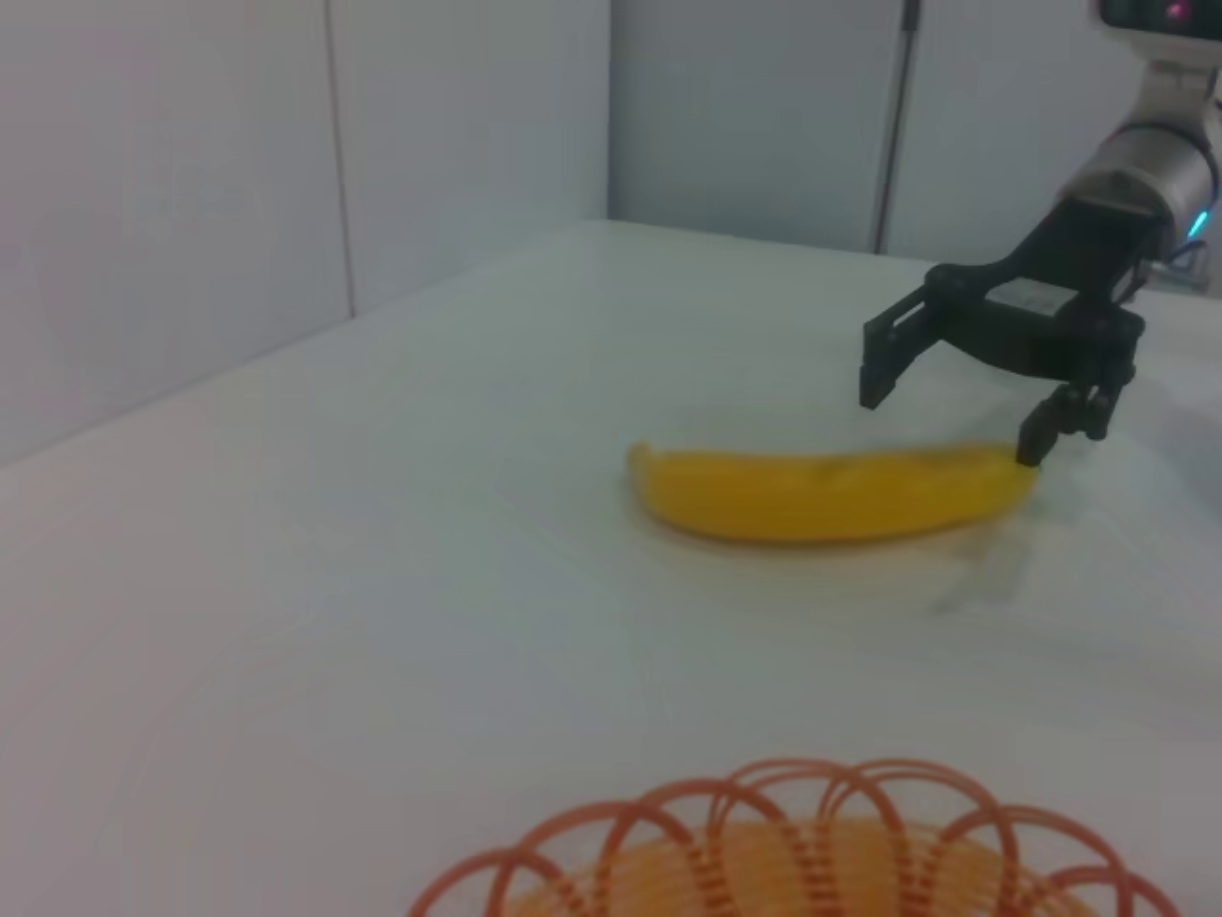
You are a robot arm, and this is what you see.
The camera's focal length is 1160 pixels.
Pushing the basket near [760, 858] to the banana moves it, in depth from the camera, farther
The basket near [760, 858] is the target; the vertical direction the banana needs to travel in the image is down.
